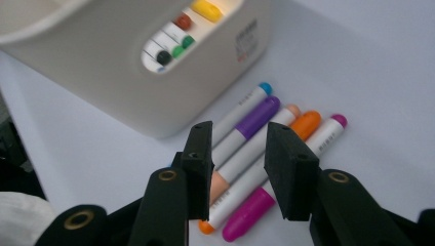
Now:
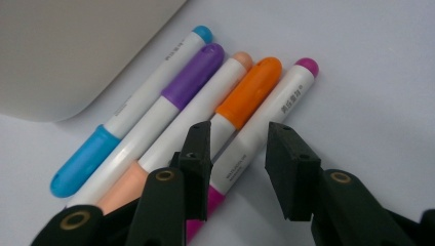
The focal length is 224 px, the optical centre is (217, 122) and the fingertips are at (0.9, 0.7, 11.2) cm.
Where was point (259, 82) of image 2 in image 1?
[303, 127]
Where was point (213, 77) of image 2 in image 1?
[272, 119]
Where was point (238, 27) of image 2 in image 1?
[291, 85]
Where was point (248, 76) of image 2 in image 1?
[296, 122]
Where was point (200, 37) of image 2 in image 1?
[264, 91]
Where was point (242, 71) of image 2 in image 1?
[292, 118]
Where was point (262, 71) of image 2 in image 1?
[306, 119]
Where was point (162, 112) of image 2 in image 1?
[235, 139]
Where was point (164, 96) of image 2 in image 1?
[237, 129]
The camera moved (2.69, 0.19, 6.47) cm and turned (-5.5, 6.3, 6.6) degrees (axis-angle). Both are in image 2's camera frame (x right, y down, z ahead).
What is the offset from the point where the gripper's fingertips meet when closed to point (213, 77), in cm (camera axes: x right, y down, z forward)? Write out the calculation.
Same point in image 1: (272, 119)
Lens distortion: small
Without the rotation = (272, 119) rotated by (5.5, -6.3, -6.6) degrees = (245, 93)
Parallax in x = 245 - 213 = 32 px
Pixels from centre = 245 - 217 = 28 px
Depth = (focal length × move right - pixels from centre × move ahead) / parallax = (224 × 2.69 - 28 × 6.47) / 32 = (602.56 - 181.16) / 32 = 421.4 / 32 = 13.2 cm
Right of the camera = (x - centre x) × depth / focal length = (213 - 217) × 13.2 / 224 = -0.2 cm
Down from the camera = (y - centre y) × depth / focal length = (77 - 122) × 13.2 / 224 = -2.7 cm
Offset = (right, down, depth) - fingertips = (-0.2, -2.7, 13.2) - (0.9, 0.7, 11.2) = (-1.1, -3.4, 2.0) cm
Between the fingers? no
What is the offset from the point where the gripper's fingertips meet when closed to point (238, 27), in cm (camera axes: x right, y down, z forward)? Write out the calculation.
Same point in image 1: (291, 85)
Lens distortion: small
Without the rotation = (291, 85) rotated by (5.5, -6.3, -6.6) degrees = (260, 57)
Parallax in y = 57 - 27 = 30 px
Pixels from centre = 57 - 122 = -65 px
Depth = (focal length × move down - pixels from centre × move ahead) / parallax = (224 × 0.19 - (-65) × 6.47) / 30 = (42.56 - (-420.55)) / 30 = 463.11 / 30 = 15.4 cm
Right of the camera = (x - centre x) × depth / focal length = (238 - 217) × 15.4 / 224 = 1.4 cm
Down from the camera = (y - centre y) × depth / focal length = (27 - 122) × 15.4 / 224 = -6.5 cm
Offset = (right, down, depth) - fingertips = (1.4, -6.5, 15.4) - (0.9, 0.7, 11.2) = (0.5, -7.2, 4.2) cm
Between the fingers? no
